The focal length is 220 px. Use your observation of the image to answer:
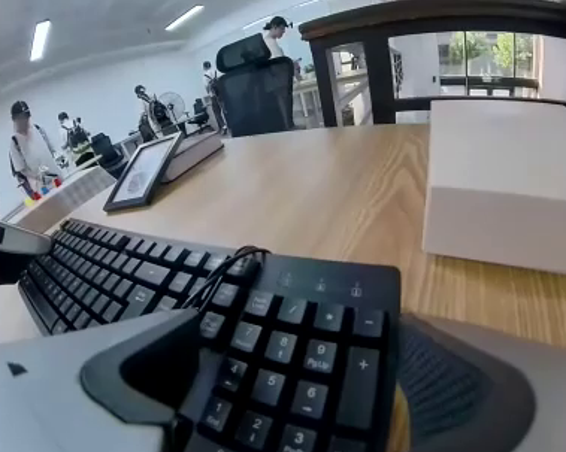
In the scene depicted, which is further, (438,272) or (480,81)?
(480,81)

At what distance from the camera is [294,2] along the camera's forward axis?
3406 millimetres

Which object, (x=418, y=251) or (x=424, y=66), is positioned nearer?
(x=418, y=251)

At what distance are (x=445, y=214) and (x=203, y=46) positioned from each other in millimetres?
7006

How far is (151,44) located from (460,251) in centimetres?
685.0

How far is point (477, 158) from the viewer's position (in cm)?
12.7

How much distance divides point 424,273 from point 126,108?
647.8cm

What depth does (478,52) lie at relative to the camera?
12.081 ft

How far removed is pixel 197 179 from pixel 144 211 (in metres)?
0.118

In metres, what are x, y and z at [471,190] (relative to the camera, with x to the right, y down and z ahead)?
(0.111, -0.019, 0.107)

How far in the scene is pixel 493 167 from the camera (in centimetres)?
11.3

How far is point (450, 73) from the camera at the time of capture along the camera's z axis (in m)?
4.490

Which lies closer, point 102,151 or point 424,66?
point 102,151

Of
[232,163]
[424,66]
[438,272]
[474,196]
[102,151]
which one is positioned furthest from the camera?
[424,66]

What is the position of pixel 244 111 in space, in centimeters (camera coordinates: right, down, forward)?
(-24.9, -71.4, 128.9)

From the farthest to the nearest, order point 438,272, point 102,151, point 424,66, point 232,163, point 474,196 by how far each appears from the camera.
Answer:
point 424,66 > point 102,151 > point 232,163 > point 438,272 > point 474,196

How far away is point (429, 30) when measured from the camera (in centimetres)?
32.3

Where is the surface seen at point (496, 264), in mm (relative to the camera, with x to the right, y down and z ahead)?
(152, 32, 123)

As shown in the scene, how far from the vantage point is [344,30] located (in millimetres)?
399

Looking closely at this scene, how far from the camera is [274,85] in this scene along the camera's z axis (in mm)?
1167

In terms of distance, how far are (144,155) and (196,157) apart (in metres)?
0.131

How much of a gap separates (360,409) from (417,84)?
744.0cm

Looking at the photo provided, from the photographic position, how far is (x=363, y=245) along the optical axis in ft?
0.590
